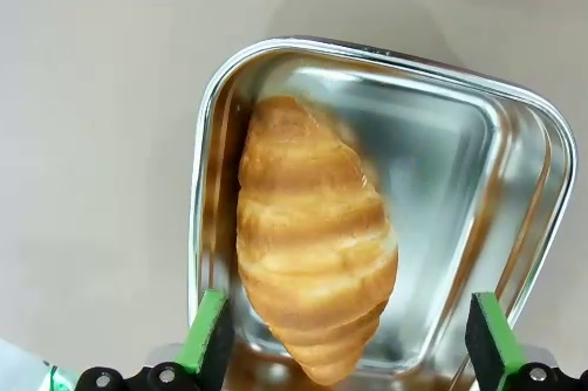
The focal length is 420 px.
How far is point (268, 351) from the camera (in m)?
0.22
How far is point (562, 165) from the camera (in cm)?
13.3
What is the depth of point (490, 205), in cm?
18.7
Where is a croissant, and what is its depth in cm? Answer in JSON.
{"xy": [318, 249], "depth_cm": 15.9}
